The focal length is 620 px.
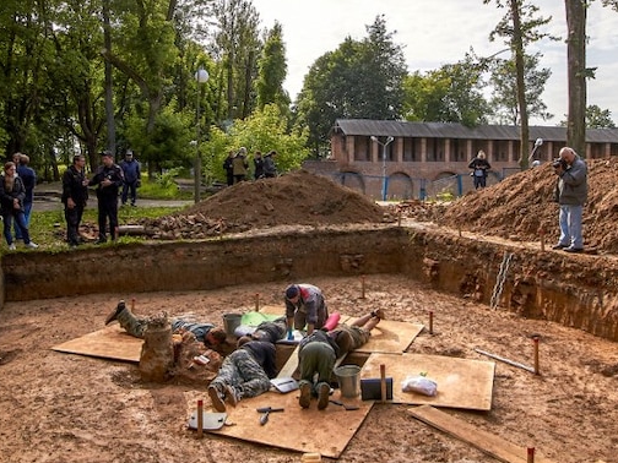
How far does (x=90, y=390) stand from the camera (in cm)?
687

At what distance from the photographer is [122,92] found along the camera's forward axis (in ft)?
106

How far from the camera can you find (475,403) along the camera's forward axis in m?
6.27

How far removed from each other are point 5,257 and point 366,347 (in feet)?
23.8

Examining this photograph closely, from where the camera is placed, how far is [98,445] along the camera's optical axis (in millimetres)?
5592

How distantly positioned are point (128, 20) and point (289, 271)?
1519cm

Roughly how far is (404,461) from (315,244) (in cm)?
882

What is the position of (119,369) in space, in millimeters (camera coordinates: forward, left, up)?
(7547, 2291, -1673)

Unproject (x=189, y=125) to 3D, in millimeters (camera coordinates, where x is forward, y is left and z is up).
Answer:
(27435, 5189, 4597)

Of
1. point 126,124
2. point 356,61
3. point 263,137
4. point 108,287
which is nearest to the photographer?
point 108,287

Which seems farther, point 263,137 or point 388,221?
point 263,137

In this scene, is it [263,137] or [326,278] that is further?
[263,137]

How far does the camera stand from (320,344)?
650 cm

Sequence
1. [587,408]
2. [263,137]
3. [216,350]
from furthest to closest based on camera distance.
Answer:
[263,137] > [216,350] > [587,408]

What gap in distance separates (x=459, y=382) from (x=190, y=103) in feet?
111

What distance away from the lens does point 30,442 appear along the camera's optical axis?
5661 mm

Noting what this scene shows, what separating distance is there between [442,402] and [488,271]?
216 inches

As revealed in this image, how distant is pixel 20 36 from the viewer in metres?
23.3

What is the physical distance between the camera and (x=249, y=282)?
13.3 meters

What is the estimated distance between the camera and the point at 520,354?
807 centimetres

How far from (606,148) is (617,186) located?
2747cm

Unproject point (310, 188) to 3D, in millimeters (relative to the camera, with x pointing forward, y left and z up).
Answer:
(16551, -55, 1141)

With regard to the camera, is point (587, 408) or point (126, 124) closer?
point (587, 408)
